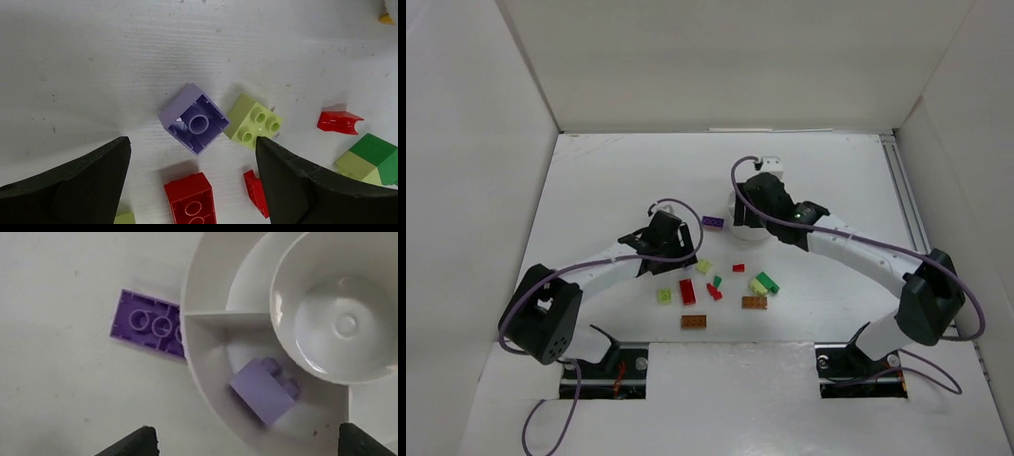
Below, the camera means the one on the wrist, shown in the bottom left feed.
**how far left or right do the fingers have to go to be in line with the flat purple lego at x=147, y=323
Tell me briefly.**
Close to 6.6 centimeters left.

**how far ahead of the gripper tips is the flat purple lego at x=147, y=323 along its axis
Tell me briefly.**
Roughly 12.1 centimeters.

